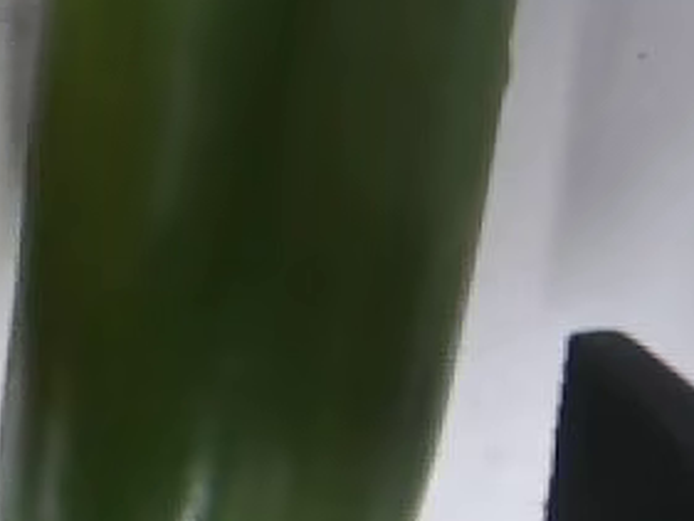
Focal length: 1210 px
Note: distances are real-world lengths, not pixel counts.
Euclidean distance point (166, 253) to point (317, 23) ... 2.6 cm
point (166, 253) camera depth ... 11.3 cm
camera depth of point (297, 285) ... 11.4 cm
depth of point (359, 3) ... 10.9 cm
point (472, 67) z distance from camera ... 12.2 cm
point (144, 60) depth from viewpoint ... 11.0 cm
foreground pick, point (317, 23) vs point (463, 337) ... point (317, 23)
